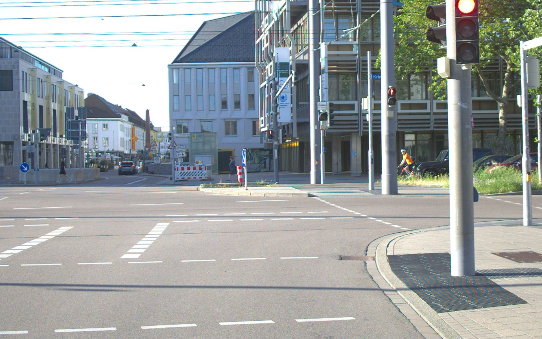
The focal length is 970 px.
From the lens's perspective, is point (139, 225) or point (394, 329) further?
point (139, 225)

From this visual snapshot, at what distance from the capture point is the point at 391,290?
10.7 m

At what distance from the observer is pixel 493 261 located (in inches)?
514

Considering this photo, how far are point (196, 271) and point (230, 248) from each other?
2.64 meters

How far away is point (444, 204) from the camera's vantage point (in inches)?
1002

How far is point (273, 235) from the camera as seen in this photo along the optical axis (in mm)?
17370

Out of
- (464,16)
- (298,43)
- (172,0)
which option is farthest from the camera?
(298,43)

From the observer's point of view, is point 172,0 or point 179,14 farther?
point 179,14

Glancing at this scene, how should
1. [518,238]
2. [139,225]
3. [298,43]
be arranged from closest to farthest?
[518,238] < [139,225] < [298,43]

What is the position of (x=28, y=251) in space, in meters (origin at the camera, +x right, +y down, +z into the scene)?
(-3.61, 1.28, 14.55)

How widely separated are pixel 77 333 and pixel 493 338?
3.43m

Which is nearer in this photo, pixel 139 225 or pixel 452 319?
pixel 452 319

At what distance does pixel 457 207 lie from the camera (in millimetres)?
24552

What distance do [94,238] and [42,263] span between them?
4.12 m

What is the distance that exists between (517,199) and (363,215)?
7.06 m

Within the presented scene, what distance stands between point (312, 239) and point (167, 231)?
330 centimetres

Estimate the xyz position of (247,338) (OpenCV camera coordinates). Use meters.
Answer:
(-0.17, 1.40, 7.92)

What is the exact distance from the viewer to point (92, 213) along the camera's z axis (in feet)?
76.7

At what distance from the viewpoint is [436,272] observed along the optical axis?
1184cm

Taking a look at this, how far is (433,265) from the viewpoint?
12.7m

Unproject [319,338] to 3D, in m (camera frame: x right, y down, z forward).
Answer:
(0.41, 1.40, 7.89)

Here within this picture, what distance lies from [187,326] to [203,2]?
2679 cm

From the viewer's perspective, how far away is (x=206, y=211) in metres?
23.8
